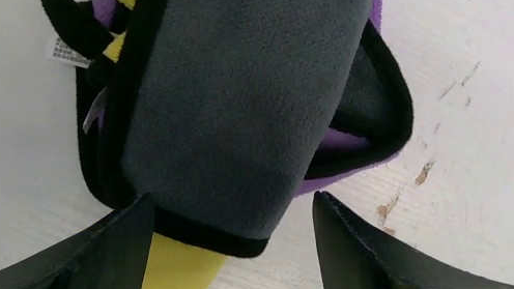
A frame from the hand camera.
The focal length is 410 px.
<question>State whether the white label at column 59, row 52 appears left or right of the gripper.</question>
<answer>Left.</answer>
<question>Is the white label at column 59, row 52 beyond where the jaws end up after a 0.1 meters advance along their pointing direction?</question>
<answer>No.</answer>
